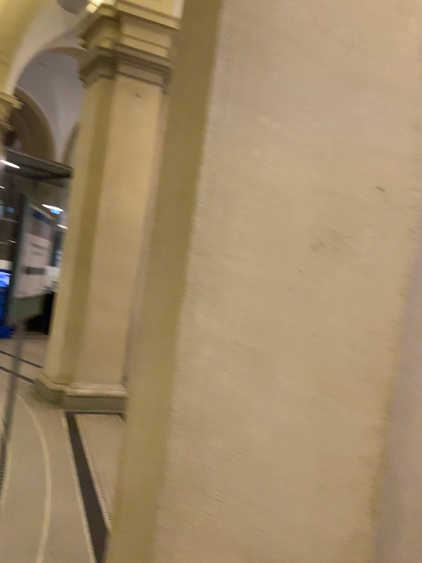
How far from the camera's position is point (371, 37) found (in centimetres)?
115

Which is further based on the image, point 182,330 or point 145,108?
point 145,108

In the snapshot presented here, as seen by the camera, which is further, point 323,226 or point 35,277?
point 35,277

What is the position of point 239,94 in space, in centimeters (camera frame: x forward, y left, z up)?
(120, -7, 47)

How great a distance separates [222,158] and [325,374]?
0.60m

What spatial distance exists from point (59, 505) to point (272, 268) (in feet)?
9.08

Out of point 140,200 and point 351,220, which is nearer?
point 351,220

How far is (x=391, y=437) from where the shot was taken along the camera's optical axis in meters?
1.30

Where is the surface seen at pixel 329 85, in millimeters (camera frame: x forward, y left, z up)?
(1167, -293, 483)

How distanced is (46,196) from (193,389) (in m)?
0.80

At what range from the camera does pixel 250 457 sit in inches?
45.9

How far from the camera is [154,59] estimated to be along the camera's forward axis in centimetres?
146

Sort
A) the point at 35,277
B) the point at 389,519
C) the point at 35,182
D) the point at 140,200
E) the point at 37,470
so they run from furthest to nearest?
the point at 37,470 > the point at 140,200 > the point at 35,277 > the point at 35,182 > the point at 389,519

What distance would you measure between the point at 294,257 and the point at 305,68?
0.48 metres

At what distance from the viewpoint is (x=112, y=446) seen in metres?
4.25

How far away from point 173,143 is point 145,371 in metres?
0.70

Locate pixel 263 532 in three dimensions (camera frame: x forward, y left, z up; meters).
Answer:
(1.15, -0.13, -0.62)

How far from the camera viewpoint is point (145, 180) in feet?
5.25

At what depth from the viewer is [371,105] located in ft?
3.77

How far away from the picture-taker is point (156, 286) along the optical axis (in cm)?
143

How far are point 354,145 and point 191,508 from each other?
991 millimetres

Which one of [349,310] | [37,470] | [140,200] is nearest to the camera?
[349,310]

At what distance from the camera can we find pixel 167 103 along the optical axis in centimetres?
145
